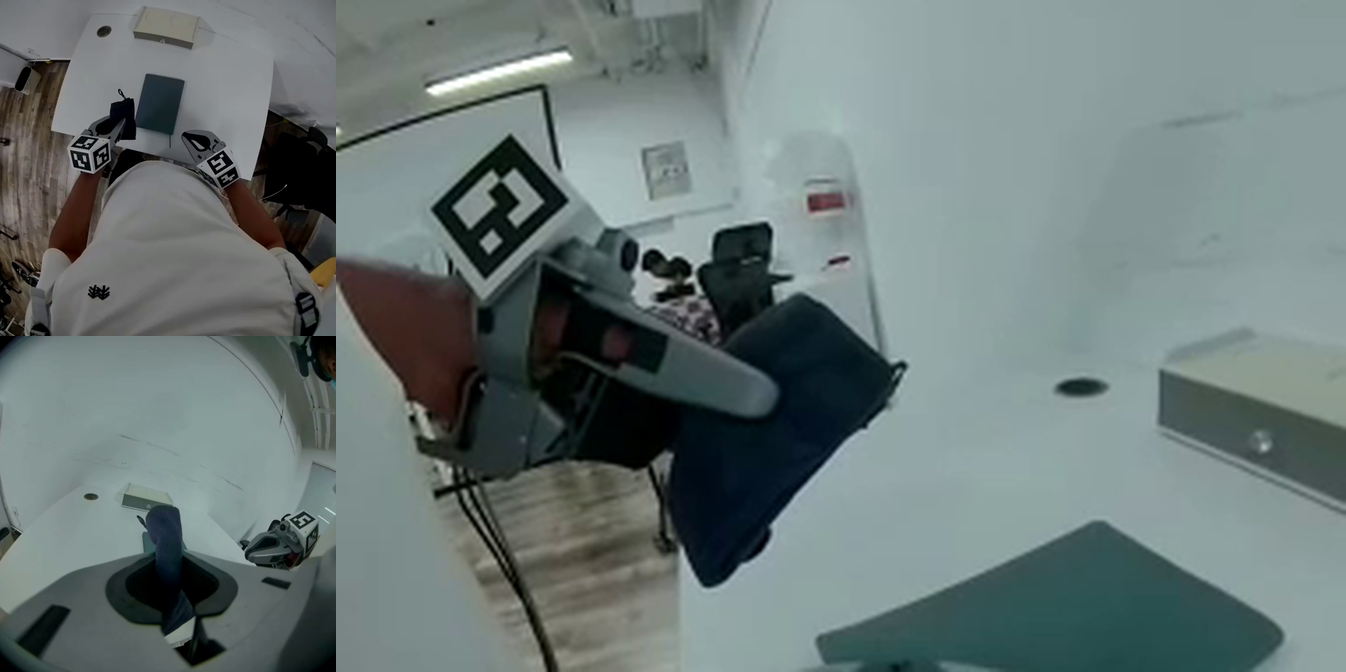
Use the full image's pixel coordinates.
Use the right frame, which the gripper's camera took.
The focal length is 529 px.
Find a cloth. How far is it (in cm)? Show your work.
Position in the image: (766, 430)
Edge pixels: (676, 524), (847, 327)
Apparent size = sqrt((847 - 676)^2 + (524 - 327)^2) = 261 px
Physical size: about 13.2 cm
Depth = focal length * physical size / apparent size = 529 * 13.2 / 261 = 26.8 cm
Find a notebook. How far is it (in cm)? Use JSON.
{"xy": [1073, 609], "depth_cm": 28.4}
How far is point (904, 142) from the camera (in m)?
1.147
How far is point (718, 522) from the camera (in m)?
0.243
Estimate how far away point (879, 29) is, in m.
1.091
